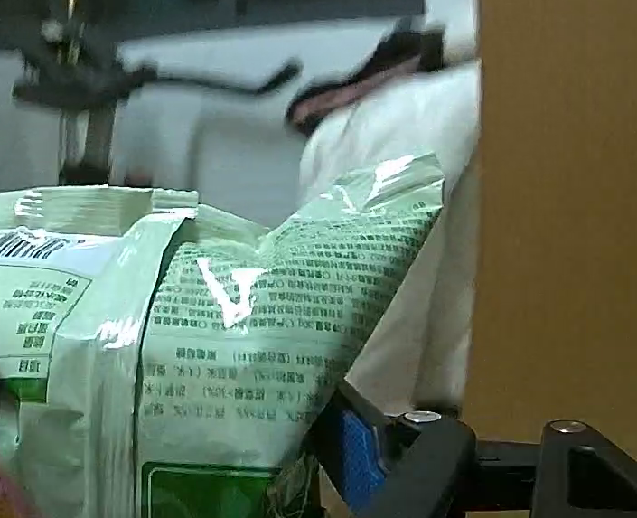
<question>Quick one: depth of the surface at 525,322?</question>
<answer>520 mm.</answer>
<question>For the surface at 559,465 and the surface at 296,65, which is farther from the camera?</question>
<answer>The surface at 296,65.</answer>
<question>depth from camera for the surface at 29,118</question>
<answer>1541 mm.</answer>
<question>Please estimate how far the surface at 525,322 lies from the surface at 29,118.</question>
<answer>1400 mm.</answer>
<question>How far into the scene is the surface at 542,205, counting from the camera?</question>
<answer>491 mm.</answer>
